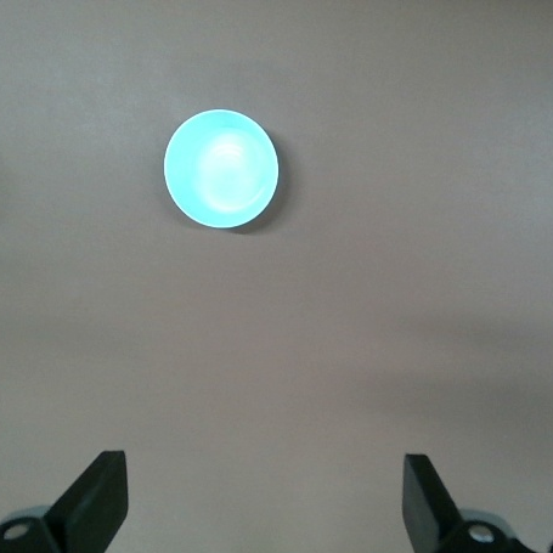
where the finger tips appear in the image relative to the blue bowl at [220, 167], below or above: below
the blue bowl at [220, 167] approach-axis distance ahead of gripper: 38.4 cm
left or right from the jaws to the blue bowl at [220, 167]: left
